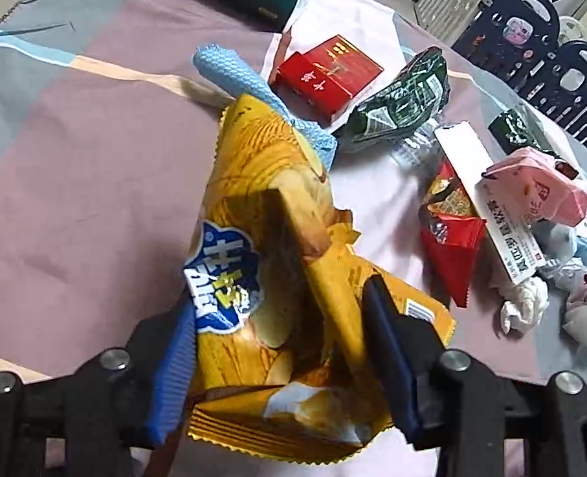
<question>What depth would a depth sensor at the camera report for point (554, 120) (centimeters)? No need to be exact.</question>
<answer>154 cm.</answer>
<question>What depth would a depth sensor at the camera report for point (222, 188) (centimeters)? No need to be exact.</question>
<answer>11 cm.</answer>
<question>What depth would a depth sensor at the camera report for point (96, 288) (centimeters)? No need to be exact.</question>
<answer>17 cm.</answer>
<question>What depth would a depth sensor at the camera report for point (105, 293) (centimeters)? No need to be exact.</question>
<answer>17 cm.</answer>
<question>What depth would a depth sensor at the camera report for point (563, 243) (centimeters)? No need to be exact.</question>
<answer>30 cm.</answer>
